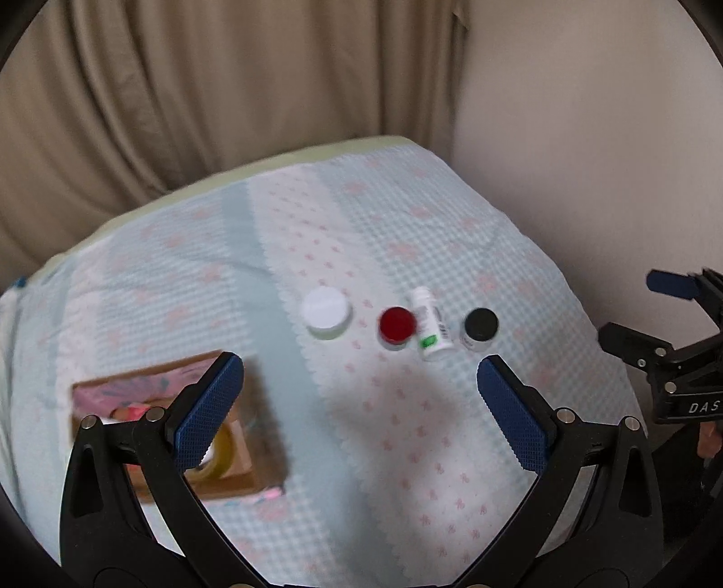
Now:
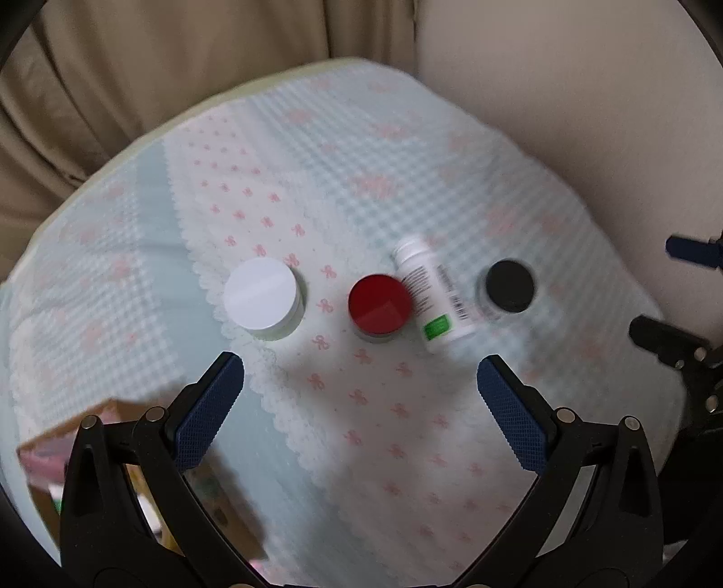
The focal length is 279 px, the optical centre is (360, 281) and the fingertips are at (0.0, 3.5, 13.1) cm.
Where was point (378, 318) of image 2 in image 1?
[393, 333]
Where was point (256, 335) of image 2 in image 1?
[316, 334]
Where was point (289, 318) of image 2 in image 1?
[339, 327]
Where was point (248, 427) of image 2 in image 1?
[297, 391]
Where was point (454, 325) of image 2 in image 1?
[439, 341]
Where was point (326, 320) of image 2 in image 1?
[361, 332]
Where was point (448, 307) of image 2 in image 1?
[437, 330]
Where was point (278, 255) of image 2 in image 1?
[336, 288]
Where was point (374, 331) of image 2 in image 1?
[390, 341]
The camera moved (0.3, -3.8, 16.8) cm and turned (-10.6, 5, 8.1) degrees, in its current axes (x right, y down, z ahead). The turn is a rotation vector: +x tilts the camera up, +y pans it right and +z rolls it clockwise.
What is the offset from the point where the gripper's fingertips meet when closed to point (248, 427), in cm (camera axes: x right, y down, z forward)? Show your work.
Match in image 1: (297, 391)
Lens distortion: too large to triangulate
Estimated depth ≈ 22.2 cm
Right of the camera ≈ -10.6 cm
Down from the camera ≈ 13.8 cm
Offset = (right, down, depth) − fingertips = (-10.6, 13.8, 22.2) − (0.0, 3.5, 13.1) = (-10.6, 10.3, 9.1) cm
Is that point where the fingertips would close? no
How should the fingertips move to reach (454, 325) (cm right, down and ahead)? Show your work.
Match in image 1: (439, 341)
Lens distortion: small
Corrected for the turn = (439, 341) rotated by (10.6, -5, -8.1) degrees = (416, 278)
Shift in y = 278 − 325 = -47 px
Pixels from centre = 278 − 281 = -3 px
Depth = (focal length × move down − pixels from centre × move ahead) ÷ shift = (279 × (-3.8) − (-3) × 16.8) ÷ (-47) = (-1060.2 − (-50.4)) ÷ (-47) = -1009.8 ÷ (-47) = 21.5 cm
Right of the camera ≈ 7.6 cm
Down from the camera ≈ 3.6 cm
Offset = (right, down, depth) − fingertips = (7.6, 3.6, 21.5) − (0.0, 3.5, 13.1) = (7.6, 0.1, 8.4) cm
Is that point where the fingertips would close? no
